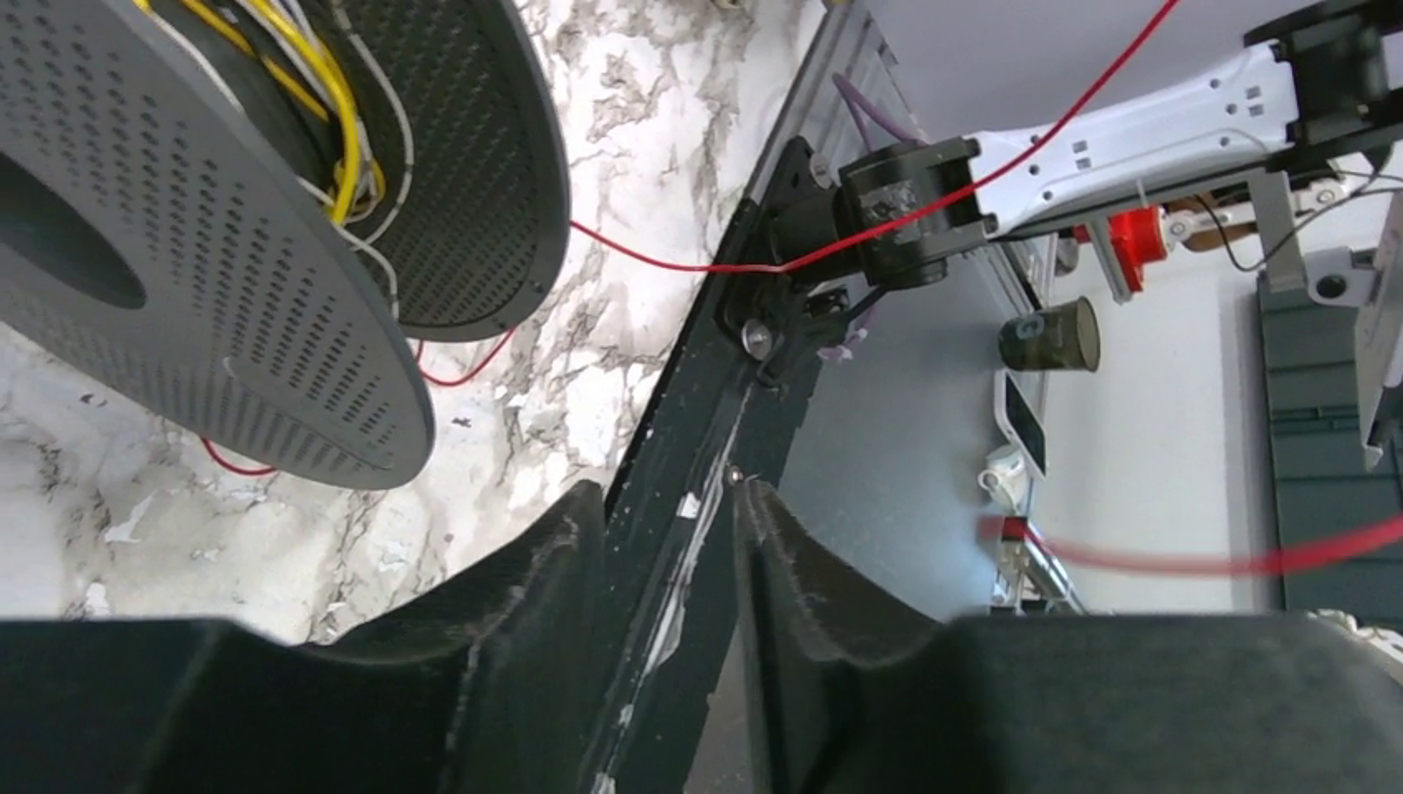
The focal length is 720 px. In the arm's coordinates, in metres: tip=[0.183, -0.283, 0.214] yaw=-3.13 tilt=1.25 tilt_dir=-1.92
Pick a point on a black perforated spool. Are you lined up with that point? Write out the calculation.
Black perforated spool: pixel (187, 282)
Spot straight below the gripper: (319, 529)
Gap right in the picture ≈ -0.079 m
Gap up in the picture ≈ 0.040 m
Picture right, in the arm's axes = (cos(yaw), sin(yaw)) = (cos(-3.13), sin(-3.13)) = (-1.000, -0.012)
Picture up, in the arm's axes = (-sin(yaw), cos(yaw)) = (0.012, -1.000)
Move = gap right × picture right + gap up × picture up = -0.079 × (-1.000, -0.012) + 0.040 × (0.012, -1.000) = (0.079, -0.039) m
New position = tip + move = (0.183, -0.283) + (0.079, -0.039) = (0.262, -0.322) m
Length of the move = √(0.079² + (-0.039)²) = 0.088 m
Lined up (within 0.02 m)? 0.088 ≥ 0.02, so no
